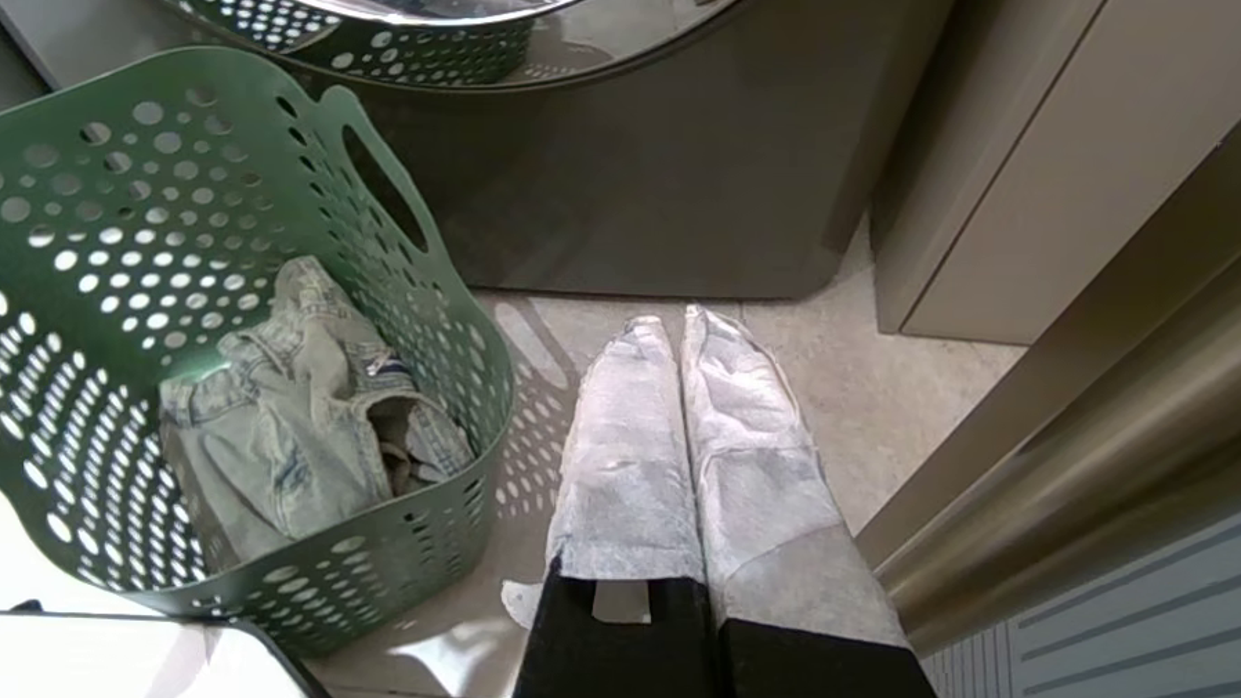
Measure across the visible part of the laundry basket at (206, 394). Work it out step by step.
Real span: about 44.2 cm
Edges: (33, 102), (352, 640)
Span in the image = sqrt((352 - 33)^2 + (640 - 102)^2) = 625 px
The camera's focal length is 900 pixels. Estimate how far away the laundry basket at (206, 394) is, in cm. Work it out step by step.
Depth = focal length * real span / span in the image = 900 * 44.2 / 625 = 63.6 cm
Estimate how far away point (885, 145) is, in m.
0.703
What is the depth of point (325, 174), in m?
0.682
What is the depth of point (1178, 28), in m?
0.517
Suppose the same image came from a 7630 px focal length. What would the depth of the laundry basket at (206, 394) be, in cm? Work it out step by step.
Depth = focal length * real span / span in the image = 7630 * 44.2 / 625 = 539.6 cm
